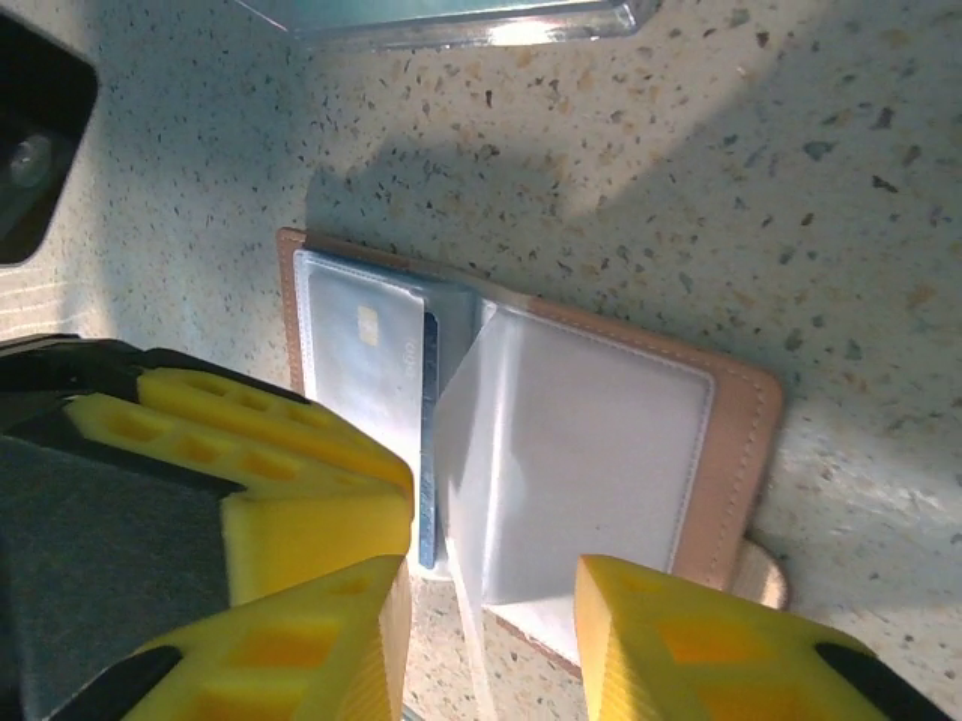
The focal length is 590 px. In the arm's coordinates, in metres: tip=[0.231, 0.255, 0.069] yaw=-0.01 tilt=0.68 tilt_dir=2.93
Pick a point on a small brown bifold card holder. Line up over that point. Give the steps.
Small brown bifold card holder: at (744, 436)
Going straight down, the gripper lands at: (650, 448)
Offset right in the picture ~ 0.020 m
Offset up in the picture ~ 0.008 m
Picture right, in the arm's axes = (cos(yaw), sin(yaw)) = (cos(-0.01), sin(-0.01)) = (1.000, -0.010)
Picture up, in the arm's axes = (-sin(yaw), cos(yaw)) = (0.010, 1.000)
Move = offset right * picture right + offset up * picture up = 0.020 * (1.000, -0.010) + 0.008 * (0.010, 1.000) = (0.020, 0.008) m
Target = tip + move = (0.231, 0.255) + (0.020, 0.008) = (0.251, 0.263) m
Length of the move = sqrt(0.020**2 + 0.008**2) = 0.022 m
Lined up already (within 0.02 m)? 0.022 >= 0.02, so no
